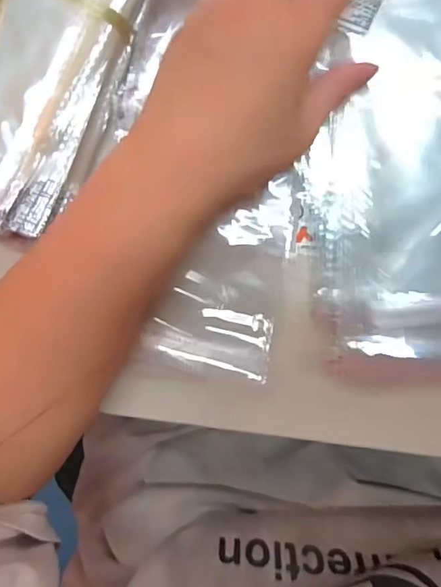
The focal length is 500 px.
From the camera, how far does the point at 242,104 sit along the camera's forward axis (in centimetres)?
19.8

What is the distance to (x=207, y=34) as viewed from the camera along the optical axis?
0.685 ft

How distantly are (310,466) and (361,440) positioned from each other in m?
0.098

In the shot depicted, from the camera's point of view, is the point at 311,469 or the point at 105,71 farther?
the point at 311,469

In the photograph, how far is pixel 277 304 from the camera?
0.930 ft

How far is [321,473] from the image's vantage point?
0.365 meters

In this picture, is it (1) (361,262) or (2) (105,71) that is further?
(1) (361,262)

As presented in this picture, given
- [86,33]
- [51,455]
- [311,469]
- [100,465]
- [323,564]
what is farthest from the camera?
[100,465]

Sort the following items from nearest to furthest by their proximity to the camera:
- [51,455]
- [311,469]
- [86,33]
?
[86,33] → [51,455] → [311,469]

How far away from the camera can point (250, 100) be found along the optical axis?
0.198 m

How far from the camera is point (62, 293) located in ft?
0.741

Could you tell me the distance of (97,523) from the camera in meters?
0.401

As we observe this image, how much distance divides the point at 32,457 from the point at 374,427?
0.177 m

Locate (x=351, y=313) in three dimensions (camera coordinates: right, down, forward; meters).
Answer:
(0.067, 0.007, 0.276)

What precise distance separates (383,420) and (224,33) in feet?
0.690

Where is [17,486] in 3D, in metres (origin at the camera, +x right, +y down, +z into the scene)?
(-0.105, 0.095, 0.254)

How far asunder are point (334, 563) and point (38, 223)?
0.253 metres

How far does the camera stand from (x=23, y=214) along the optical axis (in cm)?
24.7

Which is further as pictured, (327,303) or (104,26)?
(327,303)

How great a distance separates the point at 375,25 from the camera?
0.836ft

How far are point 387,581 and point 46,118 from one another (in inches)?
11.24

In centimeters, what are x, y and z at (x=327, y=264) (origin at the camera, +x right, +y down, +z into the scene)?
(5.5, -1.8, 27.5)
